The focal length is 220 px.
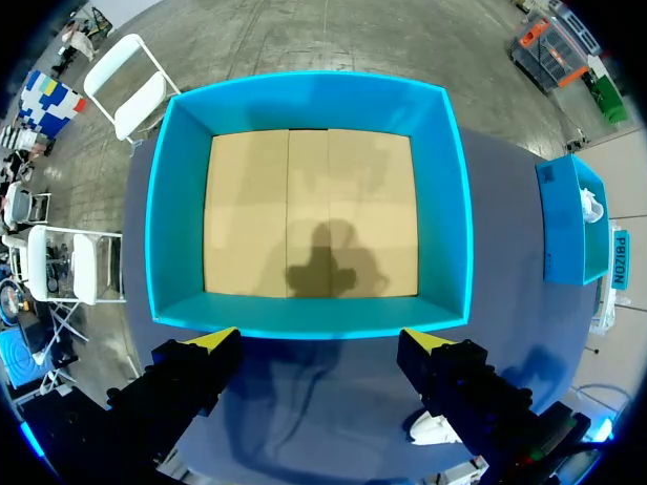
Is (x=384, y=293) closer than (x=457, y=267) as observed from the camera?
No

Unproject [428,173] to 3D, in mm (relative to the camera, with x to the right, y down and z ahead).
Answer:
(155, -103, 293)

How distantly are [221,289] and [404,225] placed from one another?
319mm

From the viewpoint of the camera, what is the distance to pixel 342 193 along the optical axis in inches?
13.43

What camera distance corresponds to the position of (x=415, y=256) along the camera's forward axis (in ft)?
1.118

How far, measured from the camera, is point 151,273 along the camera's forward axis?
0.661 ft

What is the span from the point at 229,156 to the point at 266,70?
1.246 metres

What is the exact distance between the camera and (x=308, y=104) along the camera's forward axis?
10.74 inches

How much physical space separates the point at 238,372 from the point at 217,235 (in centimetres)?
24.9

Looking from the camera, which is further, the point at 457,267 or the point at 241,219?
the point at 241,219

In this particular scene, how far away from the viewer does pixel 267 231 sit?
33.8 cm

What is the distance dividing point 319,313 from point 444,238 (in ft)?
0.609

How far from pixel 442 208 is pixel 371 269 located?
143 millimetres

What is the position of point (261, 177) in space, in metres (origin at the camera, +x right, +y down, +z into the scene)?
(-0.101, -0.105, 0.339)

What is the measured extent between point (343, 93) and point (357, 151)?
4.35 inches

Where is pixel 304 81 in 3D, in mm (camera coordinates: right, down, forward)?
(-23, -200, 221)

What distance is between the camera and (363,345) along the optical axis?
34.0cm

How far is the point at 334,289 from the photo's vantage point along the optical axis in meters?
0.337

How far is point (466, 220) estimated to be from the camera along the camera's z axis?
0.680 ft

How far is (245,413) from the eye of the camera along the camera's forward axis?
0.331 m
